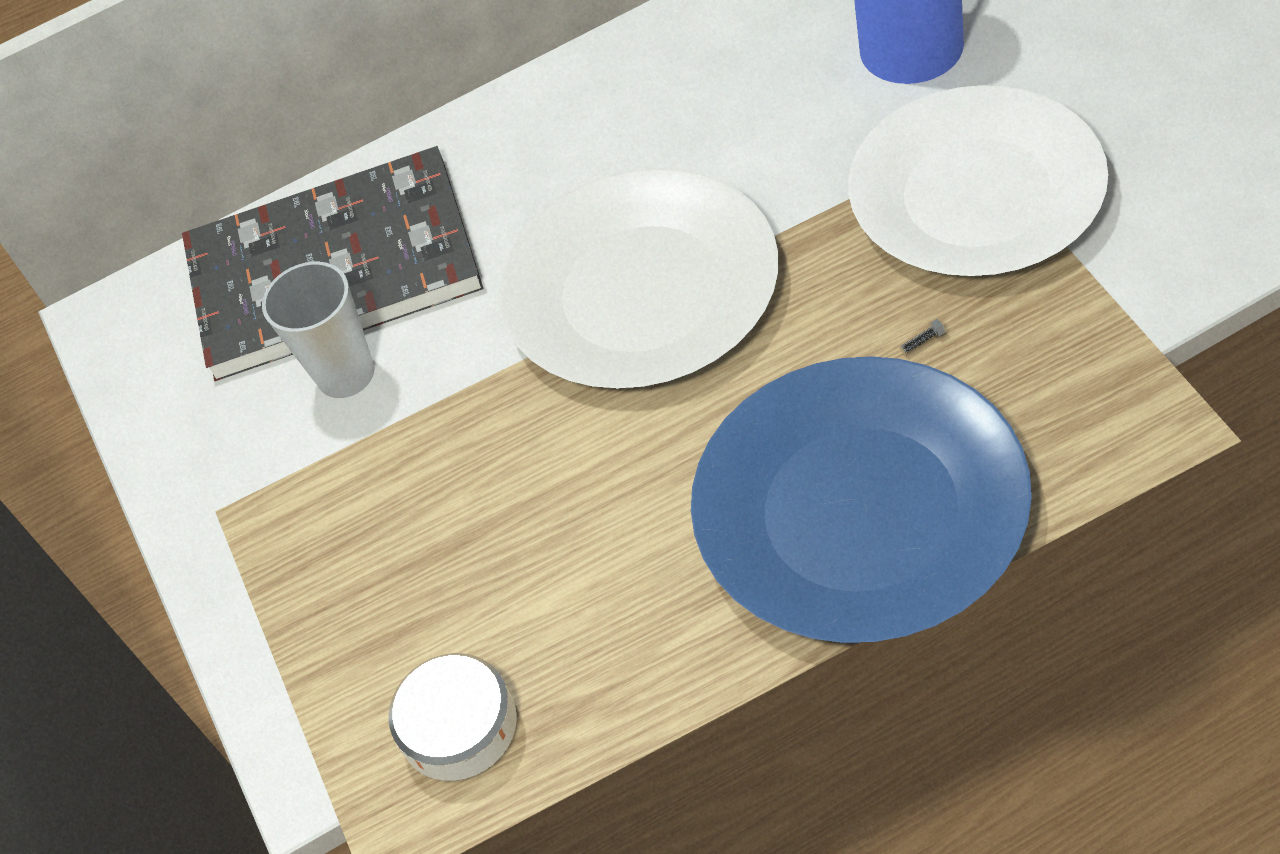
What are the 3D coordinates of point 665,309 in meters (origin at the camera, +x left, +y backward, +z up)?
(-0.021, -1.432, 0.095)

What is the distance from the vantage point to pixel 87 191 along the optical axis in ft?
5.445

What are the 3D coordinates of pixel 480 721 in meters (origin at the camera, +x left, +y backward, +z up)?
(0.109, -1.212, -0.201)

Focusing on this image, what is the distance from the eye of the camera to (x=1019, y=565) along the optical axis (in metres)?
2.177

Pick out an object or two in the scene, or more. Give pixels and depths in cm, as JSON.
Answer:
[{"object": "cup", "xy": [327, 341], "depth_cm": 137.7}, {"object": "bolt", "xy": [924, 336], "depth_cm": 136.4}]

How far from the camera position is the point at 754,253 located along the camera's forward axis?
1.434 meters

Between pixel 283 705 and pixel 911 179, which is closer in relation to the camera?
pixel 283 705

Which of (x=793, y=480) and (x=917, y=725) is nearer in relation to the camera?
(x=793, y=480)

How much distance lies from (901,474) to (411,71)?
71.9 cm

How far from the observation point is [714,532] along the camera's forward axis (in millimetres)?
1284

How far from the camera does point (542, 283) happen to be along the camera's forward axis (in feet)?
4.802

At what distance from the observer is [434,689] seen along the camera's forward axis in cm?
123.3

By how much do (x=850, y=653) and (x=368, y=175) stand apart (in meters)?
0.914

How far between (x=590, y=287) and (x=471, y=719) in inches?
15.98

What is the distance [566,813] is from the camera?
6.876ft

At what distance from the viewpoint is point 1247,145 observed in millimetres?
1429

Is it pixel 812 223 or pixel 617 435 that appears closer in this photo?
pixel 617 435

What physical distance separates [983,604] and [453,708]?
1081mm
